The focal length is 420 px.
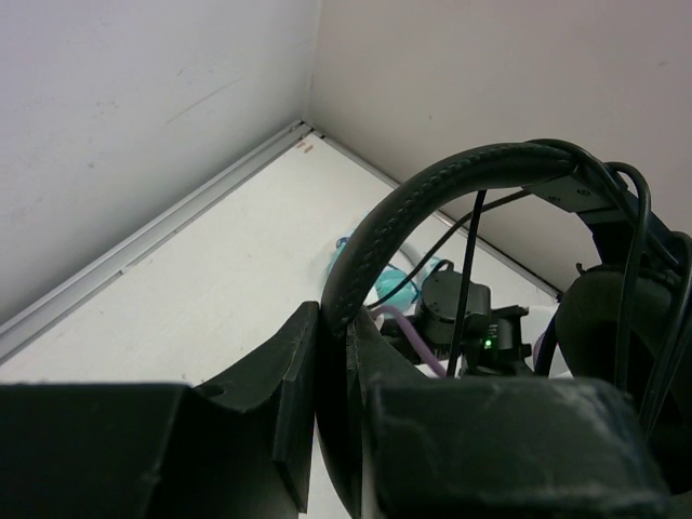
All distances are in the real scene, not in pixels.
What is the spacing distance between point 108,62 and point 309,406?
554 millimetres

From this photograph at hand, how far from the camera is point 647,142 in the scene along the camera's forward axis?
652mm

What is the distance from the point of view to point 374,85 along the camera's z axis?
852mm

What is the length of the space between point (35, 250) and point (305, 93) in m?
0.616

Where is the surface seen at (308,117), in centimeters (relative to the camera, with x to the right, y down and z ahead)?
(-9.5, -34.8, 99.3)

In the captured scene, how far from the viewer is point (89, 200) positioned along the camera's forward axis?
0.601 meters

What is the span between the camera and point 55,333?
0.573 metres

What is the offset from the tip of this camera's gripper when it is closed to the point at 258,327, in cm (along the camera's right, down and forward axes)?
(-13.3, 7.9, 50.3)

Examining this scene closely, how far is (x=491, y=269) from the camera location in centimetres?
84.7

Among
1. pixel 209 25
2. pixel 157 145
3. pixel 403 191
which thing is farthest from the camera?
pixel 157 145

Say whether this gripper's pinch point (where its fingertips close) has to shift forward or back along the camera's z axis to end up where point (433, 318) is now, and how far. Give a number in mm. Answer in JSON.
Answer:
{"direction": "forward", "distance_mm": 256}

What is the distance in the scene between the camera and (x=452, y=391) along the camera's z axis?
1.37 inches

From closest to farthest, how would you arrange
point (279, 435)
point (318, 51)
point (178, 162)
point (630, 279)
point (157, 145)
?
point (279, 435) < point (630, 279) < point (157, 145) < point (178, 162) < point (318, 51)

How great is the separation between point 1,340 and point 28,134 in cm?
28.4

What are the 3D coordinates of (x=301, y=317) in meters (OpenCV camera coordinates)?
(-0.014, 0.016, 0.127)

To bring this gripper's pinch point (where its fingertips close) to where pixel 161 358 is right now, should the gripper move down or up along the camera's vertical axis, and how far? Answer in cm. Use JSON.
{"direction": "down", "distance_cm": 11.5}

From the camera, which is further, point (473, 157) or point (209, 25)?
point (209, 25)

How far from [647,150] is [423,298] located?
0.520 metres

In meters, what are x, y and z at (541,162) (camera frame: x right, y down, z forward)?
(0.064, -0.034, 0.140)

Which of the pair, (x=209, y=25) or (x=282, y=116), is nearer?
(x=209, y=25)

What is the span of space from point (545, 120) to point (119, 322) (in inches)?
29.54

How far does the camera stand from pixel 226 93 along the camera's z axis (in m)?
0.719

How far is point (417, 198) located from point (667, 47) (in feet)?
2.171

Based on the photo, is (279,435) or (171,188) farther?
(171,188)

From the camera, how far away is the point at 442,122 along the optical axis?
82.2 cm

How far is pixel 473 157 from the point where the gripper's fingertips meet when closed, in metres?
0.069

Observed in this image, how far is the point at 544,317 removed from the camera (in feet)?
1.425
